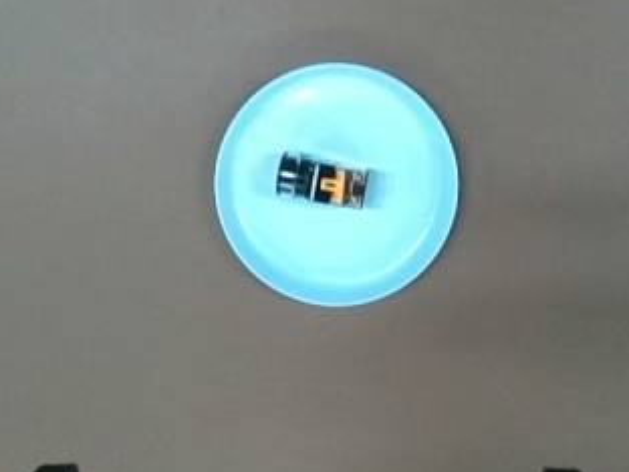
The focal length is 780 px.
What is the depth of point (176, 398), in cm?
64.4
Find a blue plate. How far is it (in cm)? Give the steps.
Pixel: (349, 115)
Edge pixels: (216, 184), (458, 184)
Size in the image = 458 - 216 = 242 px
True size: about 18.6 cm
Distance = focal length * true size / size in the image = 780 * 18.6 / 242 = 60.0 cm
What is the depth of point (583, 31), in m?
0.592
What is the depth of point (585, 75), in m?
0.598
